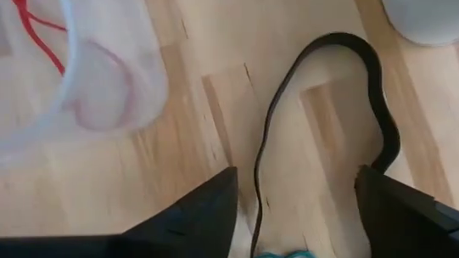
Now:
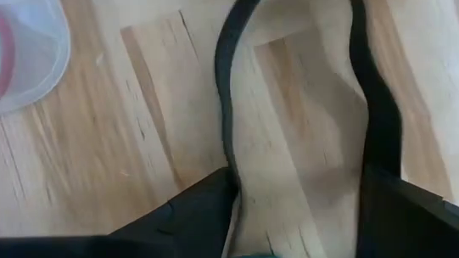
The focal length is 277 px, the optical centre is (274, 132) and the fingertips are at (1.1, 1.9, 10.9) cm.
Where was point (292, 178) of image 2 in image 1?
[324, 189]
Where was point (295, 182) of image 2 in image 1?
[326, 191]
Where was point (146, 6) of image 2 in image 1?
[220, 60]
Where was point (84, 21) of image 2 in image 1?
[177, 71]
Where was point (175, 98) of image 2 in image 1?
[237, 129]
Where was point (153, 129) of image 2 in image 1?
[222, 151]
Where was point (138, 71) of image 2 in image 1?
[213, 108]
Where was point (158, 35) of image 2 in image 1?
[228, 81]
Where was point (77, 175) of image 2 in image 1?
[165, 183]
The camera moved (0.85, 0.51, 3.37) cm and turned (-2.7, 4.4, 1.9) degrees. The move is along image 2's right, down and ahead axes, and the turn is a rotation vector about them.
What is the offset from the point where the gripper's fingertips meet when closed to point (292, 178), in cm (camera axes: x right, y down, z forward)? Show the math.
Match in image 1: (324, 189)
Lens distortion: small
Without the rotation = (324, 189) rotated by (2.7, -4.4, -1.9) degrees = (304, 174)
Disparity in x = 304 - 292 = 12 px
Pixels from centre = 304 - 274 = 30 px
Depth = (focal length * move right - pixels from centre * move ahead) / disparity = (277 * 0.85 - 30 * 3.37) / 12 = (235.45 - 101.1) / 12 = 134.35 / 12 = 11.2 cm
Right of the camera = (x - centre x) * depth / focal length = (292 - 274) * 11.2 / 277 = 0.7 cm
Down from the camera = (y - centre y) * depth / focal length = (178 - 132) * 11.2 / 277 = 1.9 cm
Offset = (right, down, depth) - fingertips = (0.7, 1.9, 11.2) - (1.1, 1.9, 10.9) = (-0.4, 0.0, 0.3) cm
Between the fingers? yes
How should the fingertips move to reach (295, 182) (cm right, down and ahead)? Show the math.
Match in image 1: (326, 191)
Lens distortion: small
Without the rotation = (326, 191) rotated by (2.7, -4.4, -1.9) degrees = (306, 176)
Disparity in x = 306 - 295 = 11 px
Pixels from centre = 306 - 274 = 32 px
Depth = (focal length * move right - pixels from centre * move ahead) / disparity = (277 * 0.85 - 32 * 3.37) / 11 = (235.45 - 107.84) / 11 = 127.61 / 11 = 11.6 cm
Right of the camera = (x - centre x) * depth / focal length = (295 - 274) * 11.6 / 277 = 0.9 cm
Down from the camera = (y - centre y) * depth / focal length = (182 - 132) * 11.6 / 277 = 2.1 cm
Offset = (right, down, depth) - fingertips = (0.9, 2.1, 11.6) - (1.1, 1.9, 10.9) = (-0.2, 0.2, 0.7) cm
Between the fingers? yes
